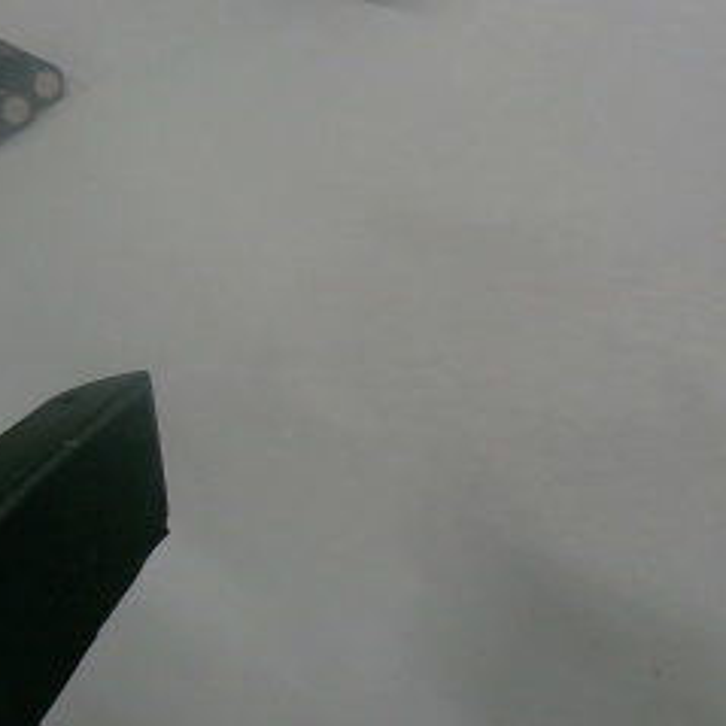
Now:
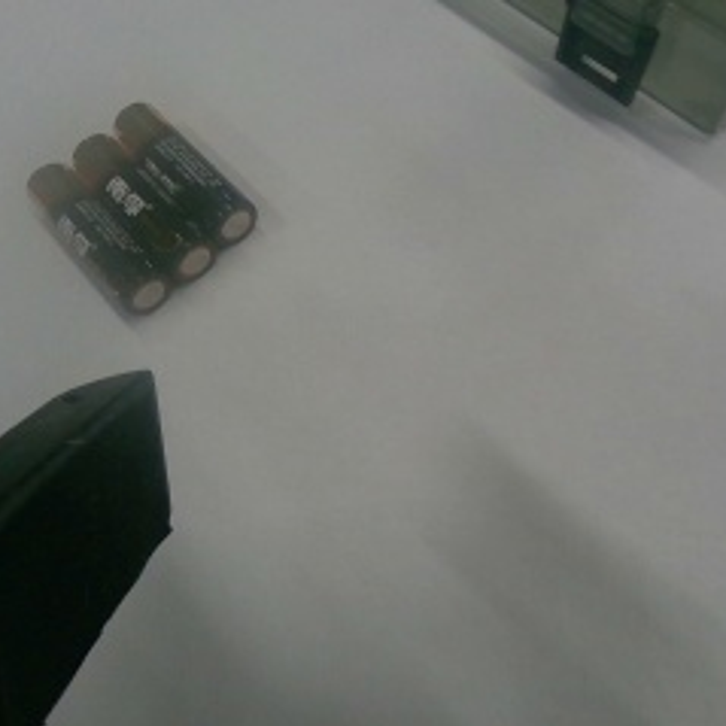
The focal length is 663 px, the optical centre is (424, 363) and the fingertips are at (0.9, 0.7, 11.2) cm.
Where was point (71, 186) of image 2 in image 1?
out of view
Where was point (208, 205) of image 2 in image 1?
[20, 69]
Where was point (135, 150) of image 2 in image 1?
out of view
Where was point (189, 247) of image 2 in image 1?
[6, 95]
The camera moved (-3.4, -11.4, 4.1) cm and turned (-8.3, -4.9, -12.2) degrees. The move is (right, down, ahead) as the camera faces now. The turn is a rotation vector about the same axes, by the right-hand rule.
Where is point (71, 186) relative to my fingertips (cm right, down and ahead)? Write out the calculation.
In image 1: out of view, so can't triangulate
Depth ~ 17.4 cm
Right of the camera = (x - centre x) * depth / focal length = (71 - 424) * 17.4 / 663 = -9.3 cm
Down from the camera = (y - centre y) * depth / focal length = (186 - 363) * 17.4 / 663 = -4.6 cm
From the fingertips = (right, down, depth) - fingertips = (-9.3, -4.6, 17.4) - (0.9, 0.7, 11.2) = (-10.2, -5.3, 6.2) cm
If I closed now, would that point be between the fingertips? no
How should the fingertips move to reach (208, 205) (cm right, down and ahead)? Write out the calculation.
In image 1: (20, 69)
Lens distortion: small
Corrected for the turn = (20, 69) rotated by (8.3, 4.9, 12.2) degrees = (146, -117)
Parallax in y = -117 - 205 = -322 px
Pixels from centre = -117 - 363 = -480 px
Depth = (focal length * move down - pixels from centre * move ahead) / parallax = (663 * (-11.4) - (-480) * 4.1) / (-322) = (-7558.2 - (-1968)) / (-322) = -5590.2 / (-322) = 17.4 cm
Right of the camera = (x - centre x) * depth / focal length = (208 - 424) * 17.4 / 663 = -5.7 cm
Down from the camera = (y - centre y) * depth / focal length = (205 - 363) * 17.4 / 663 = -4.1 cm
From the fingertips = (right, down, depth) - fingertips = (-5.7, -4.1, 17.4) - (0.9, 0.7, 11.2) = (-6.6, -4.8, 6.2) cm
If I closed now, would that point be between the fingertips? no
